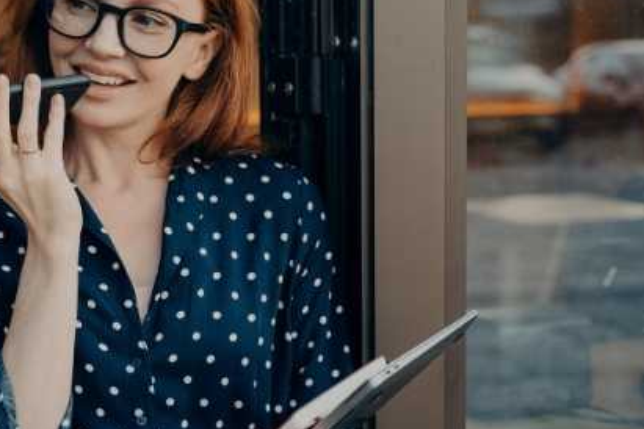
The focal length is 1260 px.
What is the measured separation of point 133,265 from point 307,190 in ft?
0.61

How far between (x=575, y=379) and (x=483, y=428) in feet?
0.55

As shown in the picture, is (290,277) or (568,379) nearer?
(290,277)

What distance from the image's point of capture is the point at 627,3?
152cm

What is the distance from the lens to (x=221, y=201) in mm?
1204

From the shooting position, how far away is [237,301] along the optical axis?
116 centimetres

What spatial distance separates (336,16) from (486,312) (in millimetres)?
420

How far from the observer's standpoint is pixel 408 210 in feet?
4.24

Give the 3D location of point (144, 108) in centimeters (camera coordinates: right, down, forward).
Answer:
(-16, -10, 115)

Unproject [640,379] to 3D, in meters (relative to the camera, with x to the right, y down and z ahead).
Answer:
(0.40, 0.21, 1.60)

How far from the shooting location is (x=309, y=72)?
4.29 ft

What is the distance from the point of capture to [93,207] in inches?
46.3

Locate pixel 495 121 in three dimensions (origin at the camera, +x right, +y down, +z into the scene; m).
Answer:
(0.20, -0.11, 1.45)

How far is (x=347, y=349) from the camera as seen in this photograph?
1196 millimetres

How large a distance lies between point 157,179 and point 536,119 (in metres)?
0.51

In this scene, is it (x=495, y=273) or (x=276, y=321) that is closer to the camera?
(x=276, y=321)

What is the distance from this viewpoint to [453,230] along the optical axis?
1333 millimetres

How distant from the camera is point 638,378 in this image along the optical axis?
160cm

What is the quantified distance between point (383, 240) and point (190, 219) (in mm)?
210

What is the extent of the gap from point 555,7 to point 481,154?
0.69 feet

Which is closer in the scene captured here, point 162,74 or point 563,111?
point 162,74
